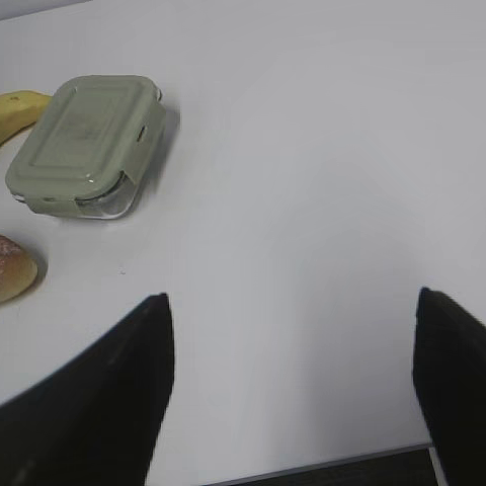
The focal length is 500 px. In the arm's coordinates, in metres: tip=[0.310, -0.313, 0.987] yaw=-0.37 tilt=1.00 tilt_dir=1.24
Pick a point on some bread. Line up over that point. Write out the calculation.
Bread: at (4, 270)
Spot straight below the gripper: (308, 462)
Offset right in the picture ~ -0.221 m
Offset up in the picture ~ 0.134 m
Picture right, in the arm's axes = (cos(yaw), sin(yaw)) = (cos(-0.37), sin(-0.37)) = (0.932, -0.362)
Picture up, in the arm's axes = (-sin(yaw), cos(yaw)) = (0.362, 0.932)
Move = offset right * picture right + offset up * picture up = -0.221 * (0.932, -0.362) + 0.134 * (0.362, 0.932) = (-0.157, 0.205) m
Target = tip + move = (0.310, -0.313) + (-0.157, 0.205) = (0.153, -0.108) m
Length of the move = sqrt((-0.157)**2 + 0.205**2) = 0.258 m
Lined up before the move (within 0.02 m)? 0.258 >= 0.02, so no
